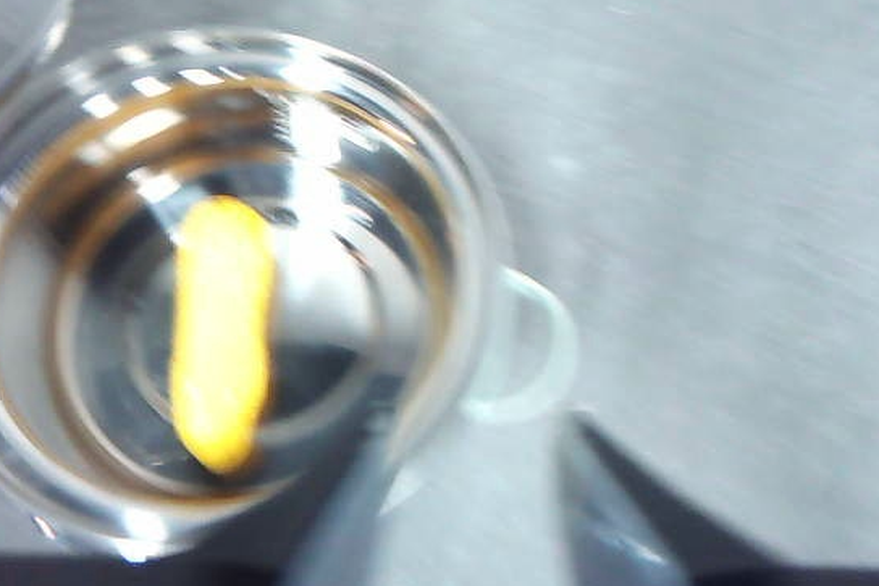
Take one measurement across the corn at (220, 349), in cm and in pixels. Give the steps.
Physical size ≈ 13.8 cm
Endpoints: (214, 473), (229, 197)
Apparent size = √((229 - 214)² + (473 - 197)²) = 276 px
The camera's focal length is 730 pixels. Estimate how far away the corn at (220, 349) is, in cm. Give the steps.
Depth = focal length × physical size / apparent size = 730 × 13.8 / 276 = 36.5 cm
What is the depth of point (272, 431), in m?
0.387
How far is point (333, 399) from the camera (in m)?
0.403
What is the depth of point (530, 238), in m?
0.497
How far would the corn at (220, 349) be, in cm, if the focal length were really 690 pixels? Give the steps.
Depth = focal length × physical size / apparent size = 690 × 13.8 / 276 = 34.5 cm
